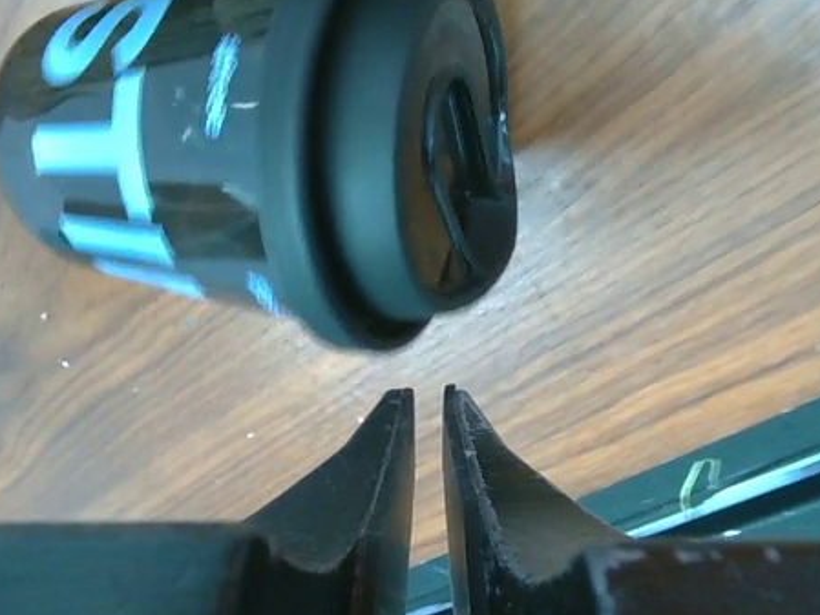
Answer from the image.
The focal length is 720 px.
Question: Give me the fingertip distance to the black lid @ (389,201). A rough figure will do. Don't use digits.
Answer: Five centimetres.

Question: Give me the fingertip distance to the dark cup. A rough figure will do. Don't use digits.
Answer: Six centimetres.

